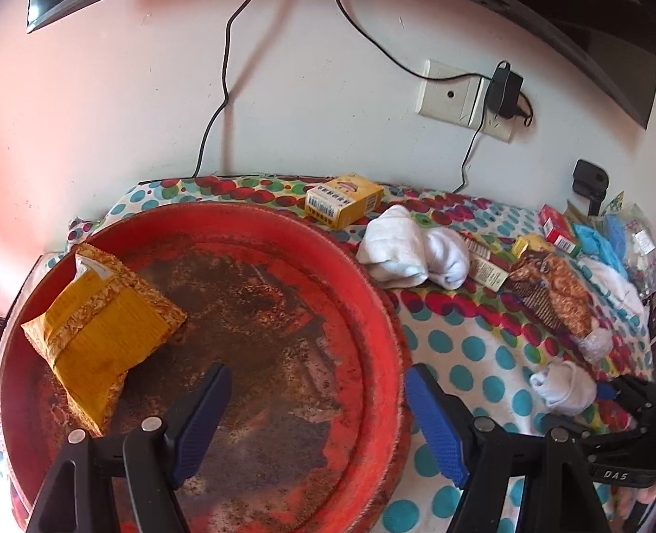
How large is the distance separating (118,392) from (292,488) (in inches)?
5.03

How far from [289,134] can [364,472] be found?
38.6 centimetres

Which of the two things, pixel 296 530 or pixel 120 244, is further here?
pixel 120 244

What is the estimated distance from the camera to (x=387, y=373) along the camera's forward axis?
17.7 centimetres

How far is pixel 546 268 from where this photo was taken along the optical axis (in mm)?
226

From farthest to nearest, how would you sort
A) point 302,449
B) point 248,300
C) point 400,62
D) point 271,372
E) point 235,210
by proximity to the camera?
point 400,62
point 235,210
point 248,300
point 271,372
point 302,449

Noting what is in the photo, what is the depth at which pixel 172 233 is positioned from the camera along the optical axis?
26.7 cm

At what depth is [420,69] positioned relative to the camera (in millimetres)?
299

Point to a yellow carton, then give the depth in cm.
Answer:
(343, 199), 30.6 cm

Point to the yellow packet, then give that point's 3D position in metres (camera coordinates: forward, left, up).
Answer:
[100,325], at (0.136, 0.145, -0.035)

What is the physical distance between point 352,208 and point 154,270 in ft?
0.712

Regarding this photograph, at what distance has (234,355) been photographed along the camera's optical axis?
19.4cm

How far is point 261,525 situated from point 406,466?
0.099 m

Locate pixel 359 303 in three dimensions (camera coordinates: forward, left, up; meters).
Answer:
(0.222, -0.025, -0.029)

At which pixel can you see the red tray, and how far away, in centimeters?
(341, 276), 23.7 centimeters

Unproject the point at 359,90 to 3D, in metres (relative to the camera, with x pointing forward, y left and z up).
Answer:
(0.323, -0.043, 0.234)

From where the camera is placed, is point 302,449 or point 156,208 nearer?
point 302,449

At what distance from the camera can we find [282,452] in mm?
148

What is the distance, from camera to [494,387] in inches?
7.67

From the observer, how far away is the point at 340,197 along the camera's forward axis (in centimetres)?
31.0
